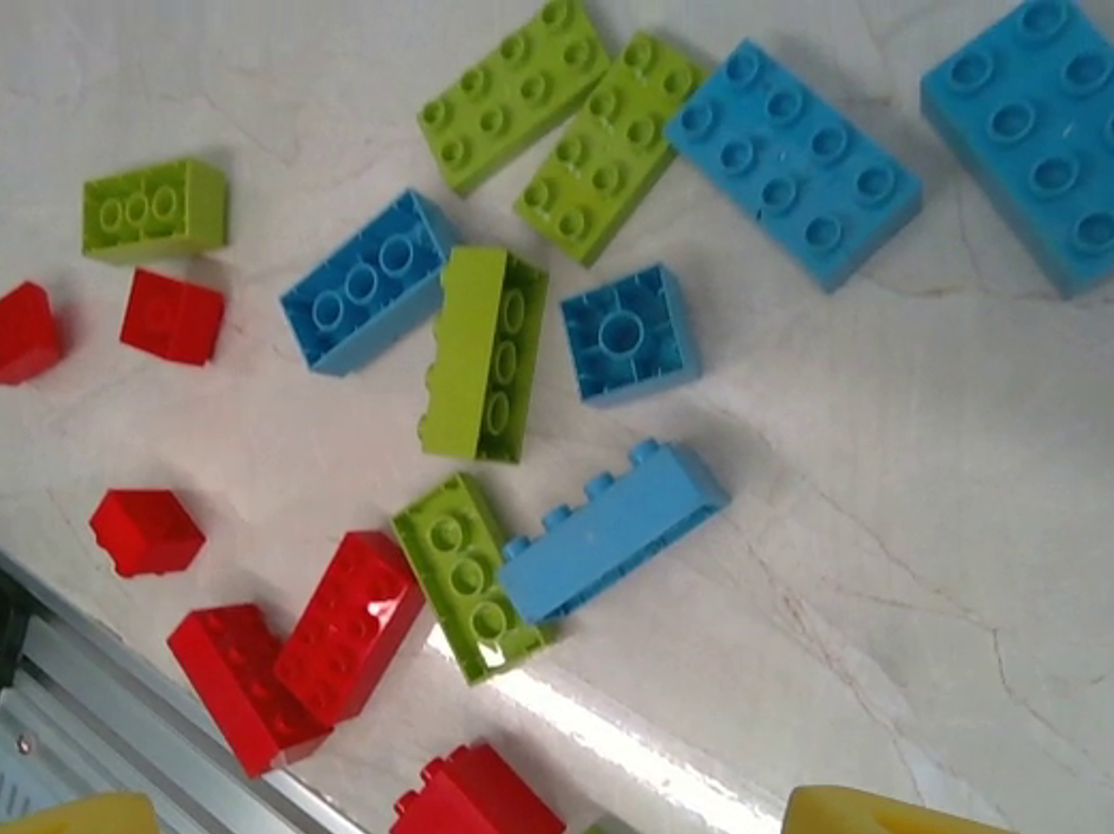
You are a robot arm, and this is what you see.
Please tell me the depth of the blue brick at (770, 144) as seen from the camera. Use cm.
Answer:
22.1 centimeters
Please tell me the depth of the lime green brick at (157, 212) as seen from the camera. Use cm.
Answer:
33.2 centimeters
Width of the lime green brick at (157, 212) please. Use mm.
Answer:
36 millimeters
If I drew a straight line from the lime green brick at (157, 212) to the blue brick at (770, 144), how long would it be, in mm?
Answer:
231 millimeters
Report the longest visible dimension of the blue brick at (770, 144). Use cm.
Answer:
6.5 centimeters
